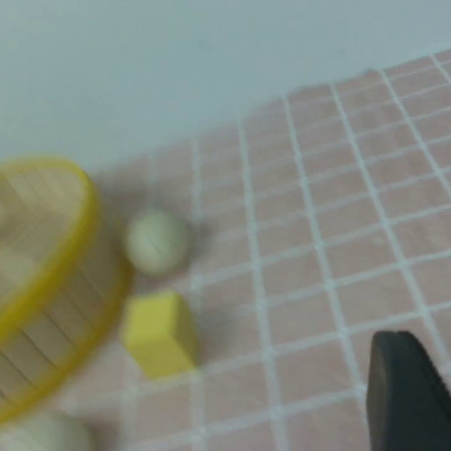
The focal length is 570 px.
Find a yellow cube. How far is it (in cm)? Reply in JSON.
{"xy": [160, 339], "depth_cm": 34.5}
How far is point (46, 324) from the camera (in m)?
0.355
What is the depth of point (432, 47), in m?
0.547
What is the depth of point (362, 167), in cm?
44.9
